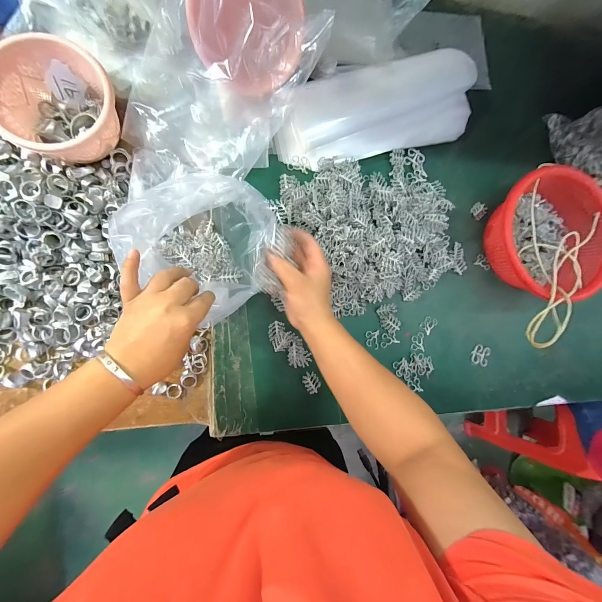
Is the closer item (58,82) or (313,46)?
(313,46)

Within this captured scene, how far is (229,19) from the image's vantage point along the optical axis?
0.33 meters

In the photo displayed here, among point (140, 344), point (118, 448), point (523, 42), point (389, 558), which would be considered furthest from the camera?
point (118, 448)

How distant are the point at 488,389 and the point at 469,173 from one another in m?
0.42

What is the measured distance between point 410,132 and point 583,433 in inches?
36.99

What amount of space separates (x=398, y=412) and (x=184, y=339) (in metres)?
0.24

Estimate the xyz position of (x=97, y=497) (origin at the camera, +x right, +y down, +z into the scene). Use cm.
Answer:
(-79.0, 76.3, 108.3)

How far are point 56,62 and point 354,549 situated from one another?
64.3 centimetres

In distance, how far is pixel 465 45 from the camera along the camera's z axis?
0.55m

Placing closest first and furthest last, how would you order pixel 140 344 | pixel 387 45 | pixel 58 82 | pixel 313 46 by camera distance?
pixel 140 344
pixel 313 46
pixel 58 82
pixel 387 45

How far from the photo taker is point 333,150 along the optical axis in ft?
1.54

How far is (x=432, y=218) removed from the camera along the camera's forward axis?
1.583 feet

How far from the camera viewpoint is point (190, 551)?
0.20 metres

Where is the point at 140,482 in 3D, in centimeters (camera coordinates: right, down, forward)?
(-65.7, 74.1, 114.3)

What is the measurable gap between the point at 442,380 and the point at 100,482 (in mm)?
1322

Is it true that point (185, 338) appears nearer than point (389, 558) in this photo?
No

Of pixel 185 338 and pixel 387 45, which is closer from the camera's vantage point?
pixel 185 338

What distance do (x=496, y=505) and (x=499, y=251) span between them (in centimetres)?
39.4

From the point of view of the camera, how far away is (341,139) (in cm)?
46.5

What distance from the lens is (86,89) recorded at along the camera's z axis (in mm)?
418

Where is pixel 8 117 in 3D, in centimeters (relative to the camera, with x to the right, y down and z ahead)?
(-38.3, -24.0, 36.6)

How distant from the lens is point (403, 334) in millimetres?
498

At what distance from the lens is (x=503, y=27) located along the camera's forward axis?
0.61m
